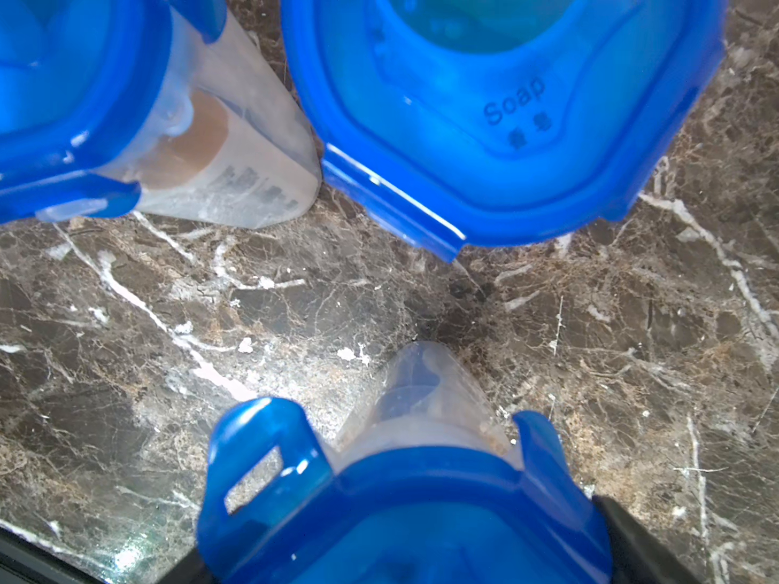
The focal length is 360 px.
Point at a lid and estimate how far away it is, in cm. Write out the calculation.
Pixel: (495, 116)
Opposite edges: (315, 128), (678, 128)
Span in the image = 678 - 315 = 363 px
Actual span ~ 7.4 cm
Distance from the camera = focal length * actual span / span in the image = 360 * 7.4 / 363 = 7.3 cm
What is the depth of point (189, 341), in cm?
22.6
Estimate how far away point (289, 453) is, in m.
0.073
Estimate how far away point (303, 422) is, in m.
0.075
